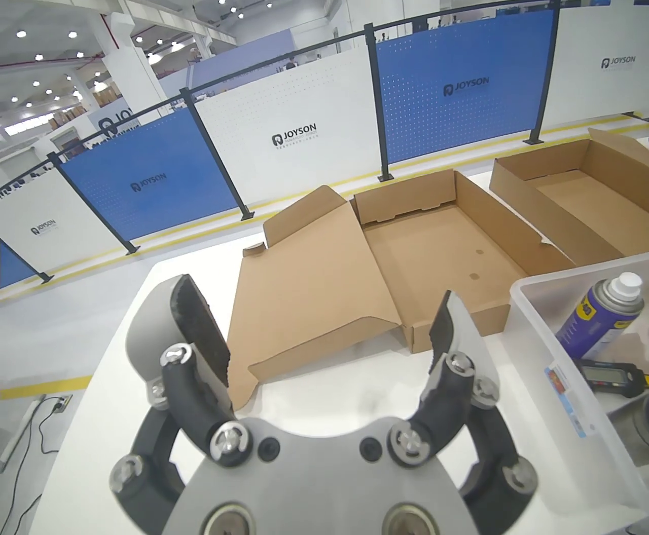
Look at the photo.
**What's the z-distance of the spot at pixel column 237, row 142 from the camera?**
approximately 83.6 in

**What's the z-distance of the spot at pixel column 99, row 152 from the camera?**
approximately 81.3 in

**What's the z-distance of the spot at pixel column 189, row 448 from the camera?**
approximately 12.0 in

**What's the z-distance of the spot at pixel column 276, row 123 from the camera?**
approximately 80.6 in

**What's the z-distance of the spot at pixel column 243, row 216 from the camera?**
approximately 101.8 in

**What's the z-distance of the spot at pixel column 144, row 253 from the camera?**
approximately 105.1 in

